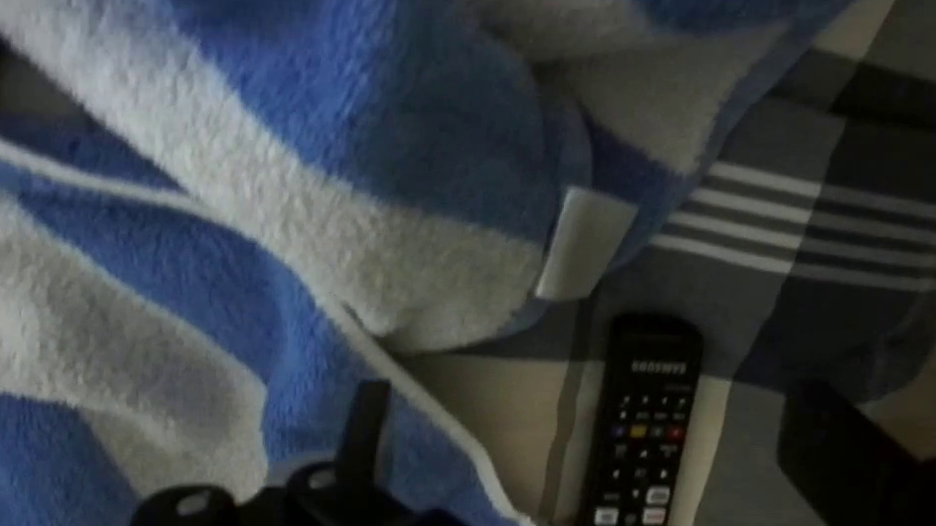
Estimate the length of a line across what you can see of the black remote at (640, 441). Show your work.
Actual size ~ 4.1 cm
Endpoints: (593, 433), (683, 449)
Apparent size = sqrt((683 - 593)**2 + (449 - 433)**2) = 91 px
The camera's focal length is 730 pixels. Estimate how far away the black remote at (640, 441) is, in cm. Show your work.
Distance = focal length * actual size / apparent size = 730 * 4.1 / 91 = 32.9 cm
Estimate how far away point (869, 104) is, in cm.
28.4
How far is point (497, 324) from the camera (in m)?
0.239
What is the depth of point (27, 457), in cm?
26.1
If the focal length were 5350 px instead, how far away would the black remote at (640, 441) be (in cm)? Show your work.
Distance = focal length * actual size / apparent size = 5350 * 4.1 / 91 = 241.0 cm
